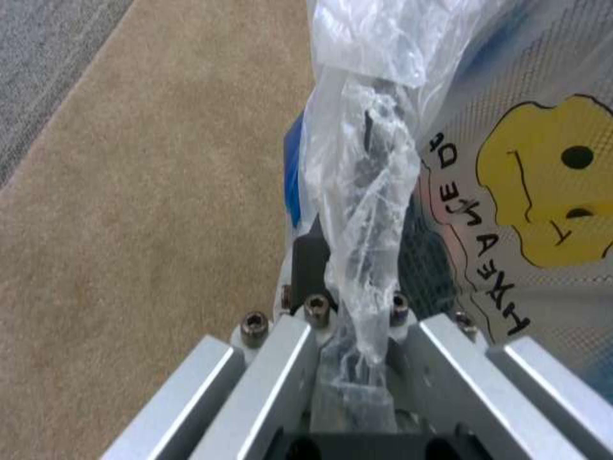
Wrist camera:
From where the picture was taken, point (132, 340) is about 35 cm away.
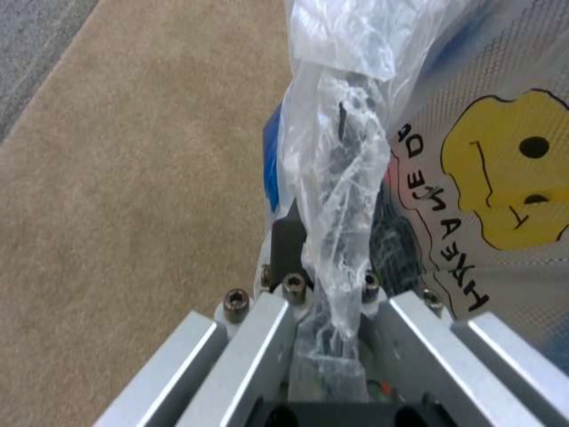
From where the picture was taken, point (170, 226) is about 40 cm away.
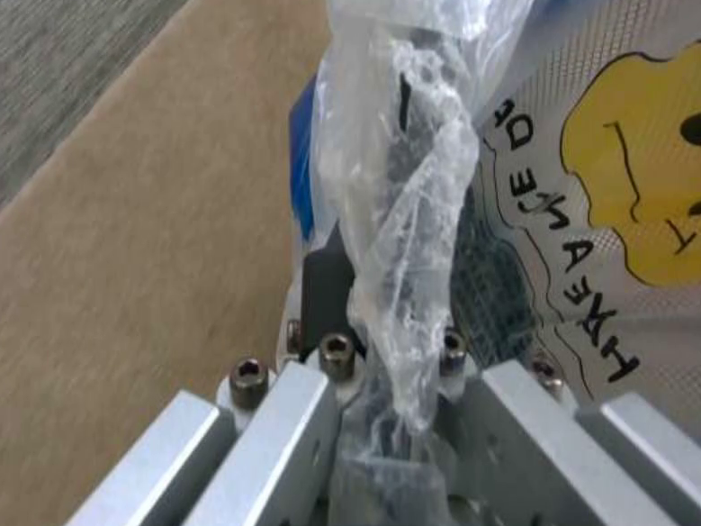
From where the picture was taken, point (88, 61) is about 40 cm away.
